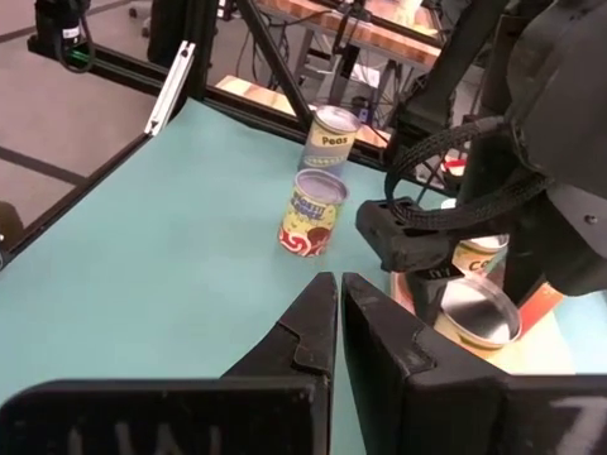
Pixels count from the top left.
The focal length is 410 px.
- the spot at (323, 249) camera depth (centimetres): 49.8
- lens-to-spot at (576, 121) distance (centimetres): 14.9
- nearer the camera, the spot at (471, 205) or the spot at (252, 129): spot at (471, 205)
